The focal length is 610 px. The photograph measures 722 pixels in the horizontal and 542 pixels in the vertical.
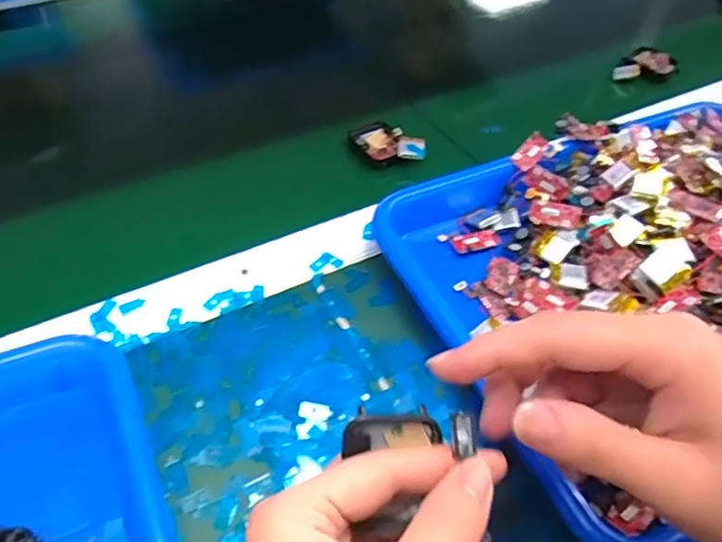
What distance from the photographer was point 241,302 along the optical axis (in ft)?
1.238

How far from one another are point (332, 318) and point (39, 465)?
174 millimetres

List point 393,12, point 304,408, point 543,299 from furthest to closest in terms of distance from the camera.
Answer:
point 393,12 → point 543,299 → point 304,408

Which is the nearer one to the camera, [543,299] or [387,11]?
[543,299]

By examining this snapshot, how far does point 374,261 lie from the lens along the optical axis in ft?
1.345

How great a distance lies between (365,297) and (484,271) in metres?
0.078

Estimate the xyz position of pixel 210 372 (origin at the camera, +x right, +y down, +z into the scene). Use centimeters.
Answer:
(-8.5, 5.7, 34.6)

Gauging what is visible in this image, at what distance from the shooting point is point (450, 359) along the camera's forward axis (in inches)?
8.93

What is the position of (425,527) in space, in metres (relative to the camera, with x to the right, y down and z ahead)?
(0.020, 0.081, 0.195)

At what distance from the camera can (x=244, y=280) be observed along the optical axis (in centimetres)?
38.8

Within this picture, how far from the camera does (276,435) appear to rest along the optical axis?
32.5 centimetres

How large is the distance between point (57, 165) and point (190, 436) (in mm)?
885

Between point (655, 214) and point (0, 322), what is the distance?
0.582 m

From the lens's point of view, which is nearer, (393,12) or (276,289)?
(276,289)

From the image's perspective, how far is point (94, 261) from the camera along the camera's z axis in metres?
0.697

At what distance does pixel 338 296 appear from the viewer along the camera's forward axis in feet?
1.269

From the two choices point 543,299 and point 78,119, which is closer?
point 543,299

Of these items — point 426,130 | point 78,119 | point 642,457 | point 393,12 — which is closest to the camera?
point 642,457

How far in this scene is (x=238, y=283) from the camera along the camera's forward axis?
386mm

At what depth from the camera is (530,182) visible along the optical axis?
0.425 m

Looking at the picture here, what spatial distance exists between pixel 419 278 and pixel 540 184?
0.124m

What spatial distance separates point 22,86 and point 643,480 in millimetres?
1068

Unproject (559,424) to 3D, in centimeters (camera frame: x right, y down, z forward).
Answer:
(6.8, 5.3, 21.4)
